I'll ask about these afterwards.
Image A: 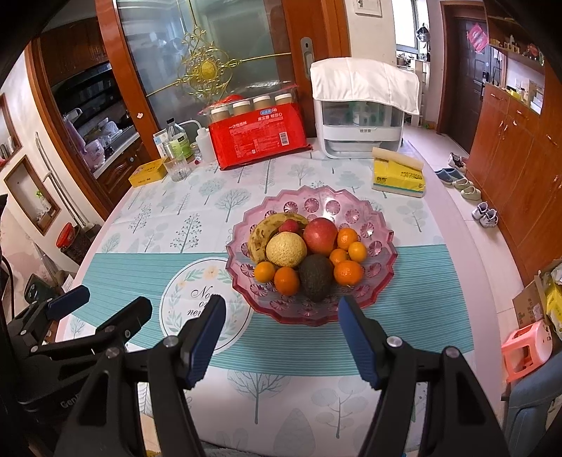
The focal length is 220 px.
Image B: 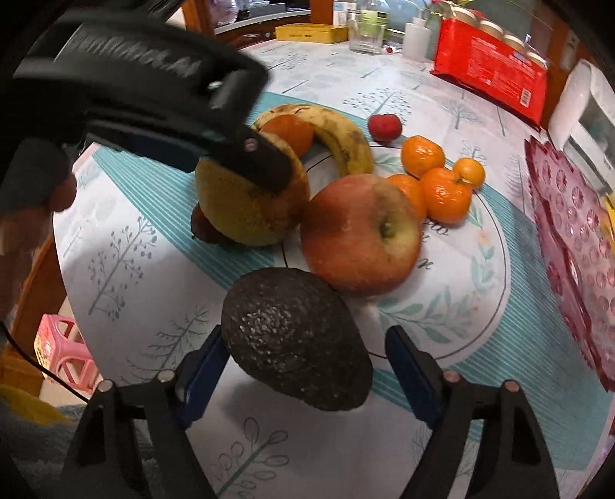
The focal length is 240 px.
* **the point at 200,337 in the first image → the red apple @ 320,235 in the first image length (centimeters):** 28.9
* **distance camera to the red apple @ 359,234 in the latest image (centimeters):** 10.0
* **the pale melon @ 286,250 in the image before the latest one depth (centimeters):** 33.1
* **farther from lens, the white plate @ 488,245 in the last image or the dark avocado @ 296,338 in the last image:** white plate
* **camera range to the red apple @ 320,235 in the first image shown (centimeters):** 34.9
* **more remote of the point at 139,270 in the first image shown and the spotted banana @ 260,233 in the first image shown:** point at 139,270 in the first image shown
